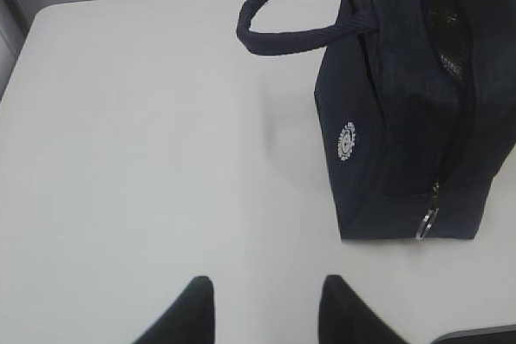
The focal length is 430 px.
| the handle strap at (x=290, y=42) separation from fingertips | 0.247 meters |
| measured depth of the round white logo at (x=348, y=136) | 0.383 meters |
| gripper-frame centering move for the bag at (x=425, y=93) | right: 0.104 meters, then up: 0.034 meters |
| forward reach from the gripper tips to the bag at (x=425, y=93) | 0.180 meters |
